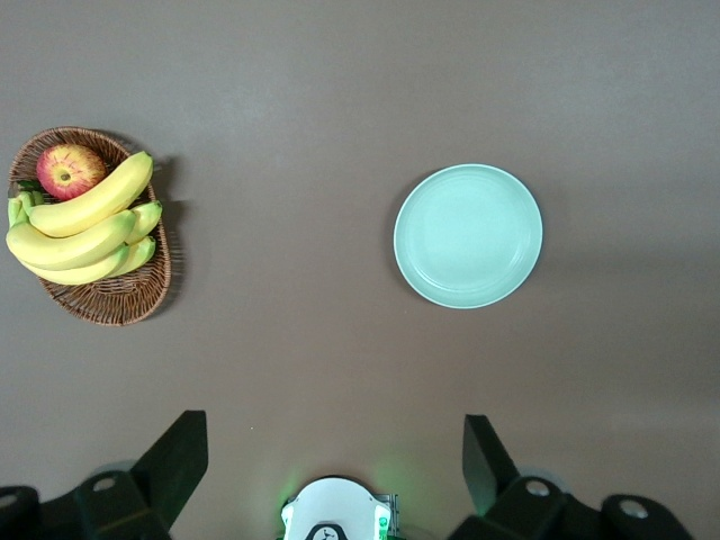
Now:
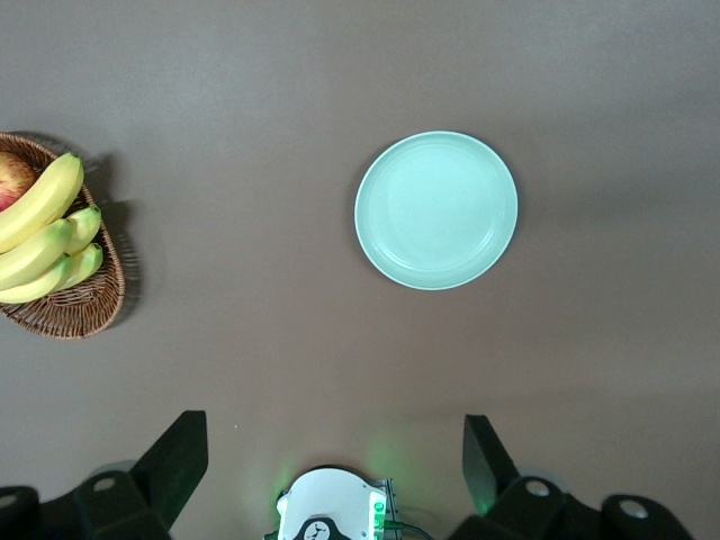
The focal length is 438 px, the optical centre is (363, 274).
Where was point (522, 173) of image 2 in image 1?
[547, 209]
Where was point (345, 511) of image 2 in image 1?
[352, 520]
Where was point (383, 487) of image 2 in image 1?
[387, 503]
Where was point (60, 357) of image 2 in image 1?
[92, 344]
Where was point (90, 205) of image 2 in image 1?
[153, 200]
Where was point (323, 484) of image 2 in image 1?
[331, 492]
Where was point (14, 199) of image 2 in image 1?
[87, 188]
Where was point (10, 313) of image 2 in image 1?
[56, 295]
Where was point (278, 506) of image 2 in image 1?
[283, 514]
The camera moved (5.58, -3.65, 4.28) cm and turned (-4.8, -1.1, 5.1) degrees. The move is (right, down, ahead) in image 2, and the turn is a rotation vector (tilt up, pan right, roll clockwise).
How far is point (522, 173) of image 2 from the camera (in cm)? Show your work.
Match in image 1: (547, 209)
Lens distortion: small
Corrected for the turn = (547, 209) rotated by (4.8, 1.1, -5.1) degrees = (552, 153)
Disparity in x = 552 − 522 = 30 px
Pixels from centre = 552 − 363 = 189 px
Depth = (focal length × move right − pixels from centre × move ahead) ÷ disparity = (438 × 5.58 − 189 × 4.28) ÷ 30 = (2444.04 − 808.92) ÷ 30 = 1635.12 ÷ 30 = 54.5 cm
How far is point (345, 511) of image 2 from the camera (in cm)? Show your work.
Match in image 1: (352, 520)
Lens distortion: small
Corrected for the turn = (352, 520) rotated by (4.8, 1.1, -5.1) degrees = (380, 474)
Disparity in y = 474 − 511 = -37 px
Pixels from centre = 474 − 274 = 200 px
Depth = (focal length × move down − pixels from centre × move ahead) ÷ disparity = (438 × (-3.65) − 200 × 4.28) ÷ (-37) = (-1598.7 − 856) ÷ (-37) = -2454.7 ÷ (-37) = 66.3 cm
